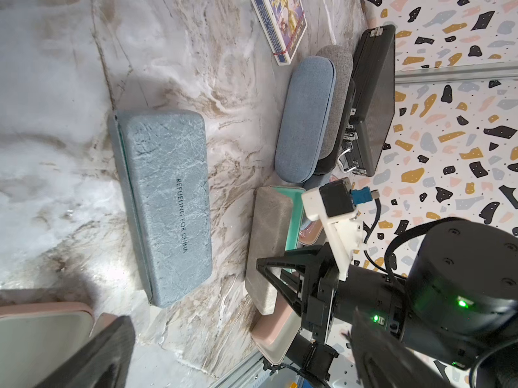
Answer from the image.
Question: Determine the displacement, expressed in the gripper frame, that brings the fingertips to the small card box at x=281, y=27. (Unit: mm)
Answer: Right: 46 mm, up: 142 mm and forward: 244 mm

